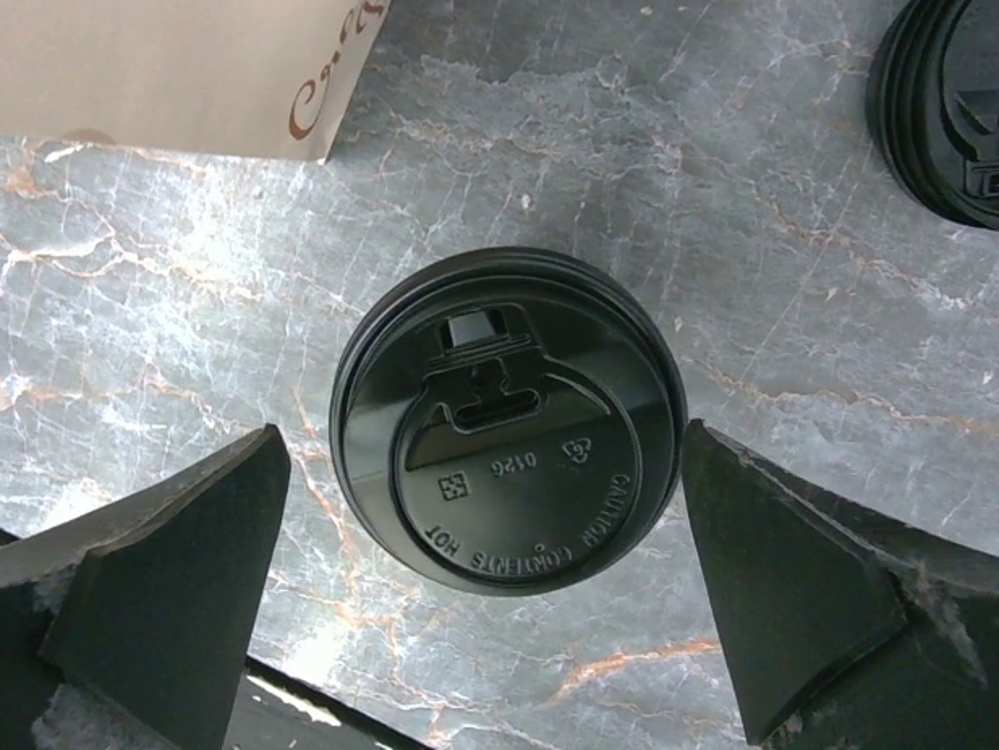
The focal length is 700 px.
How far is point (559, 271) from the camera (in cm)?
16.1
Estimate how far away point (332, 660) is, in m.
0.303
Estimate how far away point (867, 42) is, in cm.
23.7
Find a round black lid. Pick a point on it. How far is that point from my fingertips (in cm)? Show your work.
Where the fingertips would meet: pixel (482, 442), depth ≈ 15.0 cm
Round black lid: pixel (510, 392), depth ≈ 15.9 cm
Ahead = object depth - fingertip depth = 15.9 - 15.0 = 0.9 cm
Right of the fingertips ≈ 0.6 cm
Down from the fingertips ≈ -1.0 cm
Distance = √(ahead² + right² + down²) = √(0.9² + 0.6² + (-1.0)²) = 1.5 cm
